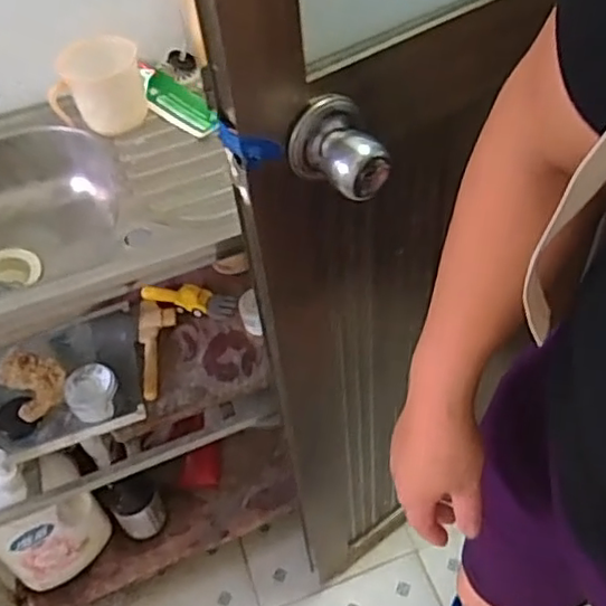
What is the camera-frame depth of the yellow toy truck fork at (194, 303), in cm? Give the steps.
Edge pixels: (144, 286), (235, 312)
True span parallel to the image plane ≈ 15.5 cm
Span in pixels = sqrt((235 - 144)^2 + (312 - 286)^2) = 95 px
Focal length ≈ 680 px
Distance from the camera = focal length * true span / span in pixels = 680 * 15.5 / 95 = 110.9 cm
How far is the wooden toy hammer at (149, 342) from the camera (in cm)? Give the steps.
Edge pixels: (158, 304), (148, 402)
True span parallel to the image plane ≈ 15.3 cm
Span in pixels = sqrt((158 - 148)^2 + (402 - 304)^2) = 99 px
Distance from the camera = focal length * true span / span in pixels = 680 * 15.3 / 99 = 105.1 cm
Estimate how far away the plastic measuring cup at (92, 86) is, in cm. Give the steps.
Edge pixels: (102, 35), (103, 136)
True span parallel to the image plane ≈ 13.2 cm
Span in pixels = sqrt((103 - 102)^2 + (136 - 35)^2) = 101 px
Distance from the camera = focal length * true span / span in pixels = 680 * 13.2 / 101 = 88.9 cm
